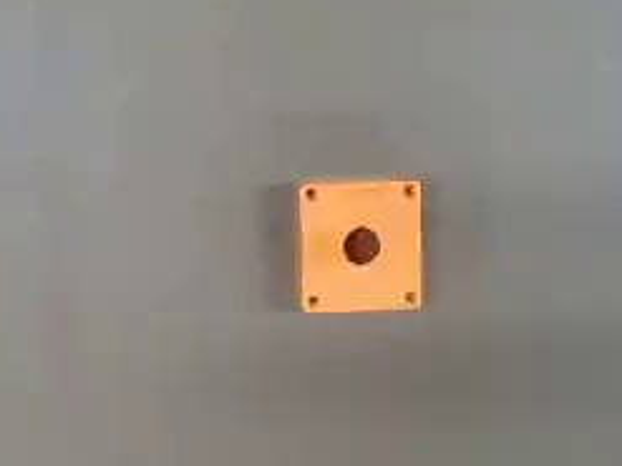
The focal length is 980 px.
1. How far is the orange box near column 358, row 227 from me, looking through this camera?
The z-distance from the camera to the orange box near column 358, row 227 is 57.7 cm.
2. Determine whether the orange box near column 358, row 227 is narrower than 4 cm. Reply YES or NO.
NO
